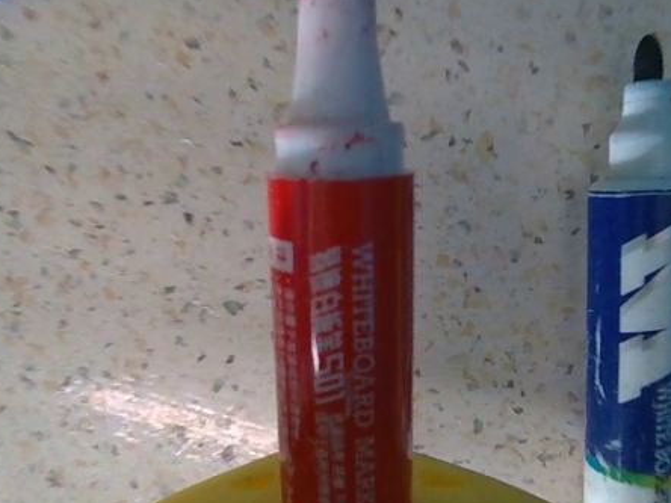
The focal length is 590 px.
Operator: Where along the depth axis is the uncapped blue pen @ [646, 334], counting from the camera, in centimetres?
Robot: 9.5 cm
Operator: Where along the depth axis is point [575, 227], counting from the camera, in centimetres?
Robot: 11.2 cm
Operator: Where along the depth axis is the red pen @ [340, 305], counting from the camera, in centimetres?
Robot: 5.6 cm
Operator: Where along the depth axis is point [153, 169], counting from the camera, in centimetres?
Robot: 12.6 cm
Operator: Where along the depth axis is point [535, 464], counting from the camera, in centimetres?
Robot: 12.1 cm
